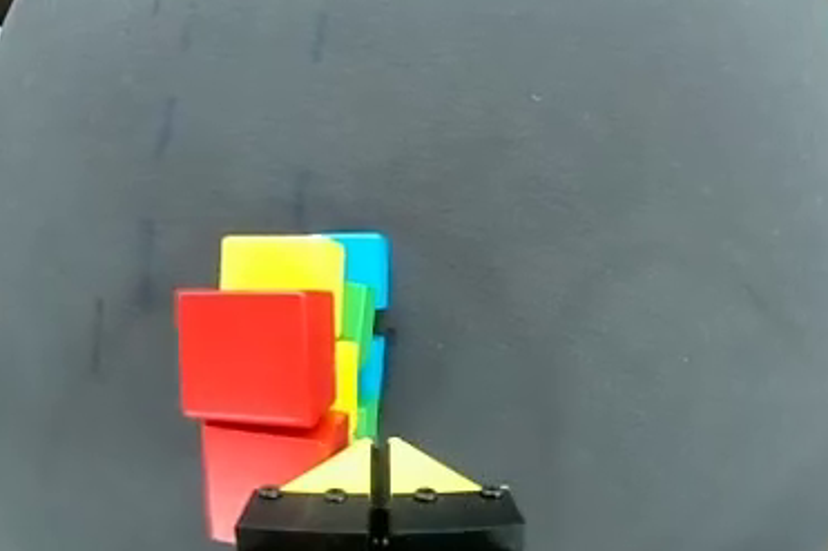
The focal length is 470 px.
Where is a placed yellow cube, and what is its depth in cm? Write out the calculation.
Location: (255, 262)
Edges: (219, 280), (342, 284)
Span in pixels = √((342 - 219)² + (284 - 280)²) = 123 px
Physical span ≈ 3.7 cm
Distance from the camera = focal length × physical span / span in pixels = 470 × 3.7 / 123 = 14.1 cm
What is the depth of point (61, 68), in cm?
24.9
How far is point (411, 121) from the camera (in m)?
0.219
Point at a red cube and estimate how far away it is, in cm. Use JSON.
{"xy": [255, 346], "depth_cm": 10.3}
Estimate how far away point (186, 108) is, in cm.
23.3
